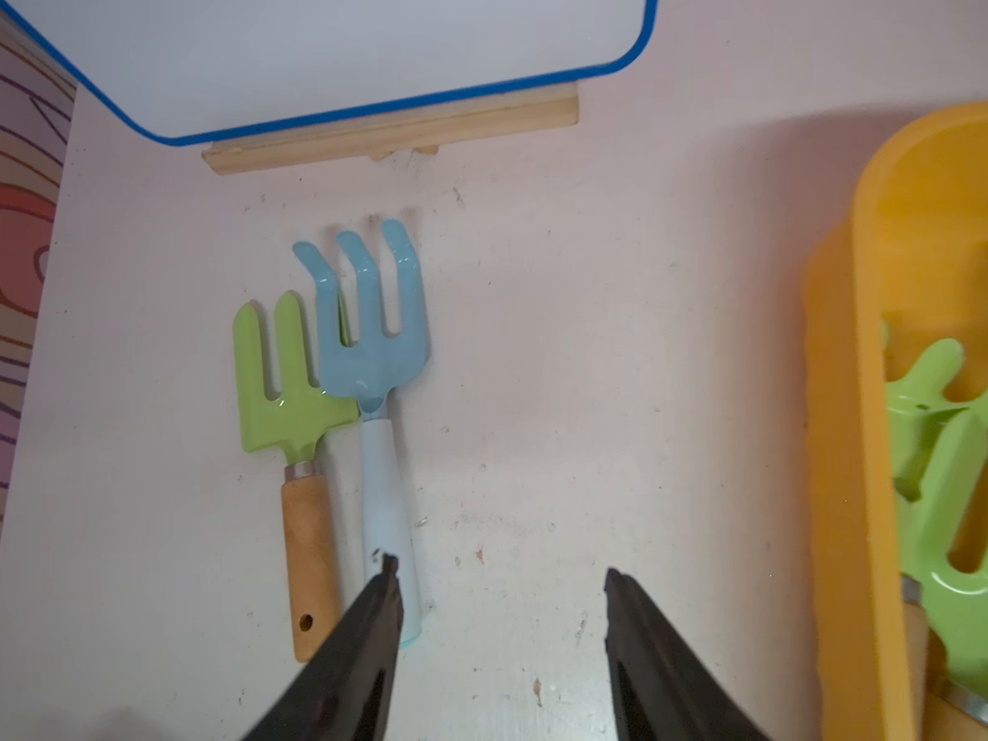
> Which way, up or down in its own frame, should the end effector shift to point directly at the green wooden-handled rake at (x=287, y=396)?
Down
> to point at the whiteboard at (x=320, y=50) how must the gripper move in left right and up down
Left by 8.8 centimetres / up by 12.6 centimetres
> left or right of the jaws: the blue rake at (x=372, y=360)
Left
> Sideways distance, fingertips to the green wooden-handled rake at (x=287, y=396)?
Left by 12.3 centimetres
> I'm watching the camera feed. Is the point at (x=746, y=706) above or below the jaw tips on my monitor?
Below
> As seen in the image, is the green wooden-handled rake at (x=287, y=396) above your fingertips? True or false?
True
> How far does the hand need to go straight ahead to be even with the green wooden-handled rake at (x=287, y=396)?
14.7 centimetres
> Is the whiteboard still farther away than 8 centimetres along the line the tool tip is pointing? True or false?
True
